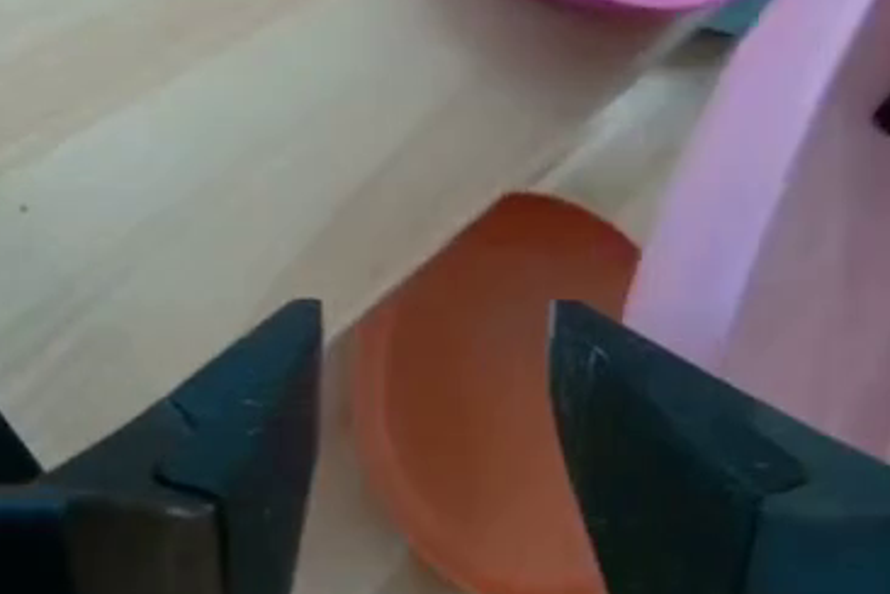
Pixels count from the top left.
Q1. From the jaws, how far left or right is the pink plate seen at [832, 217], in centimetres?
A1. About 13.3 cm right.

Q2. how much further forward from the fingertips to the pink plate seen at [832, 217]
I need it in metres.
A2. Around 0.132 m forward.

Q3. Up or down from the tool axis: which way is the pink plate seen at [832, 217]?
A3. Move down.

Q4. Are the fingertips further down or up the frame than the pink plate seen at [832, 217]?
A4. In the frame, the fingertips appear further down.

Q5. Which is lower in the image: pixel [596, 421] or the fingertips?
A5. Pixel [596, 421] is lower in the image.

